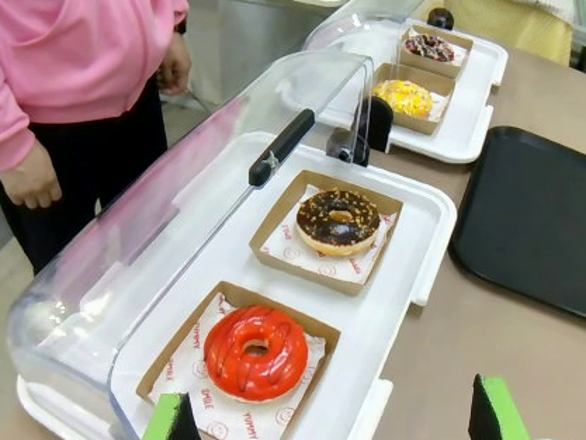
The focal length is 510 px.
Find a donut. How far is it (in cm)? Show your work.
Pixel: (255, 349)
Opposite edges: (204, 354), (307, 354)
Size in the image = 307 − 204 = 103 px
Actual size ≈ 9.1 cm
Distance from the camera = focal length × actual size ÷ size in the image = 510 × 9.1 ÷ 103 = 45.1 cm
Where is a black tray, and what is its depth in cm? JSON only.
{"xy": [548, 228], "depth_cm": 61.6}
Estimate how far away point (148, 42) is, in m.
0.725
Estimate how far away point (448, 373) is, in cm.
47.2
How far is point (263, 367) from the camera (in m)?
0.432
